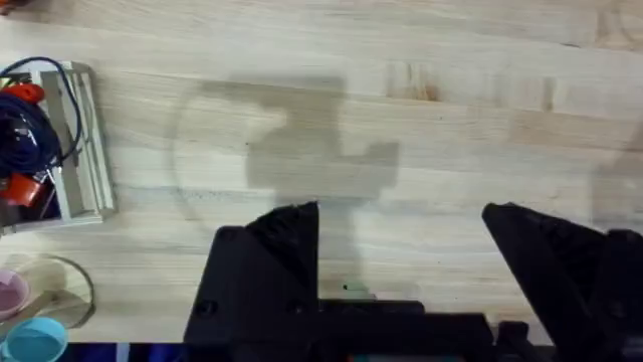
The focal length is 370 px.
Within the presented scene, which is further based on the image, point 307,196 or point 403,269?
point 403,269

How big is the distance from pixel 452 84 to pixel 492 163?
4.93 inches

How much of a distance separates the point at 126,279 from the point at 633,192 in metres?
0.740

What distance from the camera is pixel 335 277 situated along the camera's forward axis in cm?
52.2

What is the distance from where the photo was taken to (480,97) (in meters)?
0.496

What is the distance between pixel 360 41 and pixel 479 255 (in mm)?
349

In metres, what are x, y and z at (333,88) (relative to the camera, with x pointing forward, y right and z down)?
(0.473, 0.019, -0.124)

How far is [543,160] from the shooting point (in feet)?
1.713

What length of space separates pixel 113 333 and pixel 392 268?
0.398 metres

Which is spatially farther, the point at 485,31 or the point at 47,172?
the point at 485,31

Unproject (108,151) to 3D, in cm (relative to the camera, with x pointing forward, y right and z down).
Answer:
(45.8, -26.4, -4.2)

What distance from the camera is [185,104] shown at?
1.501ft

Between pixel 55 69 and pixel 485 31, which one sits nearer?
pixel 55 69

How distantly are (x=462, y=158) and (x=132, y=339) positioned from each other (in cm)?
52.2

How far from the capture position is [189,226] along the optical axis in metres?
0.487

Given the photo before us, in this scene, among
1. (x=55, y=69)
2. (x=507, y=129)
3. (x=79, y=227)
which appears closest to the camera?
(x=55, y=69)

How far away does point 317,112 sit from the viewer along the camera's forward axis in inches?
18.77

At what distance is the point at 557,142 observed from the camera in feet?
1.704

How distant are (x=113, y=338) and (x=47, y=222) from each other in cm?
18.6

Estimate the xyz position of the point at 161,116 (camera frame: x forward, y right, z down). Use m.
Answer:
(0.457, -0.197, -0.086)

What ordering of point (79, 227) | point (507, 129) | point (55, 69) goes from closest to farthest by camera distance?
1. point (55, 69)
2. point (79, 227)
3. point (507, 129)

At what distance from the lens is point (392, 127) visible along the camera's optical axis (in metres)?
0.490

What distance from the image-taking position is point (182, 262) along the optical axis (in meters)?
0.494
